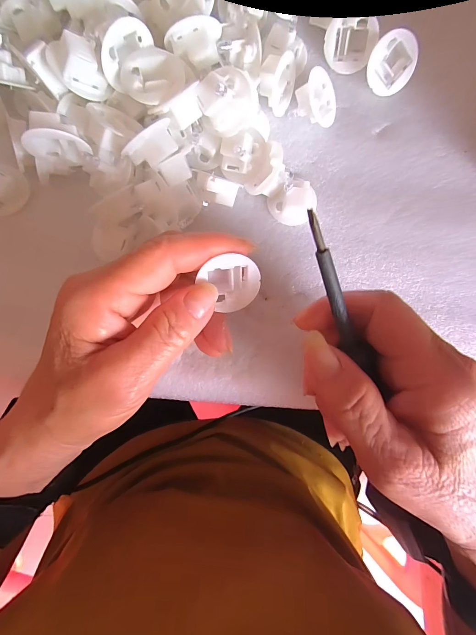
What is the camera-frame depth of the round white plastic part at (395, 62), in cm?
20.8
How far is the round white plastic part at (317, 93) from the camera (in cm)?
20.6
